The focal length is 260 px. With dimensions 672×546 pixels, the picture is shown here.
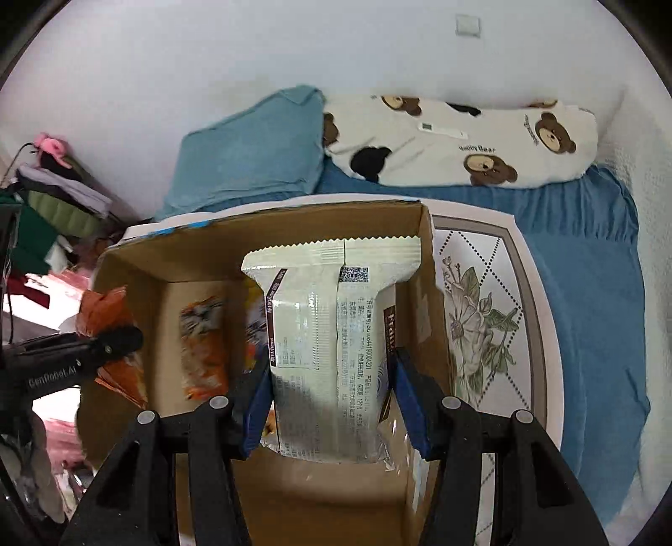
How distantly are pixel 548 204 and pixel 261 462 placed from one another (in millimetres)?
999

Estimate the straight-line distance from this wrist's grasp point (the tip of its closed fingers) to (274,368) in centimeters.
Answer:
3.9

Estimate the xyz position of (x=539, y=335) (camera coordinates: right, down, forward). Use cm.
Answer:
(23.0, 5.7, 22.2)

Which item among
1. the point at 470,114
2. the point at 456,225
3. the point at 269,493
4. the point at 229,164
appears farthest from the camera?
the point at 229,164

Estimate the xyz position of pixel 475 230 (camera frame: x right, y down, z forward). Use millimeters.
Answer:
(183, -71, 301)

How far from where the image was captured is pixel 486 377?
0.22 metres

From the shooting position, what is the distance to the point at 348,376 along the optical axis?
97 mm

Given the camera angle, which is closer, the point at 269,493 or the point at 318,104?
the point at 269,493

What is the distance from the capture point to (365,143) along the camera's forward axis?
2.567 feet

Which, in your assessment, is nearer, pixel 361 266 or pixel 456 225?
pixel 361 266

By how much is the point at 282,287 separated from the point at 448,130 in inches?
36.24

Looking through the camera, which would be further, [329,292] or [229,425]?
[329,292]

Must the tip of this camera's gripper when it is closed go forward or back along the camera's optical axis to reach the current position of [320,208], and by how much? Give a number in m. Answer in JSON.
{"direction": "forward", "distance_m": 0.057}

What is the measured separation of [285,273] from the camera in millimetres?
106

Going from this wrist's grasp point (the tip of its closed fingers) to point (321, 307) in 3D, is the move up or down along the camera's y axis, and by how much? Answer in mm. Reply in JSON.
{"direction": "up", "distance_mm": 28}

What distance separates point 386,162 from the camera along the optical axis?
0.77 meters

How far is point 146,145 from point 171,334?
138.1 cm

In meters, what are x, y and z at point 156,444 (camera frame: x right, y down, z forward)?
(-0.053, 0.047, 0.052)

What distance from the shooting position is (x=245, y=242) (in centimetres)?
22.4

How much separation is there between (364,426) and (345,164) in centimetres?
85.5

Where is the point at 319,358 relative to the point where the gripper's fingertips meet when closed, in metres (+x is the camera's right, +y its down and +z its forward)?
(-0.007, -0.008, -0.031)

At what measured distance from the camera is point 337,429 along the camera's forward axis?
3.81 inches

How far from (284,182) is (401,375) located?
90.5 centimetres

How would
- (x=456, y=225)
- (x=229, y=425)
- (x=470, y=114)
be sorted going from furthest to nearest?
1. (x=470, y=114)
2. (x=456, y=225)
3. (x=229, y=425)

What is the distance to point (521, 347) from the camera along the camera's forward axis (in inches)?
8.80

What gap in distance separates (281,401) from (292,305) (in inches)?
1.64

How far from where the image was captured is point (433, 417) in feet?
0.23
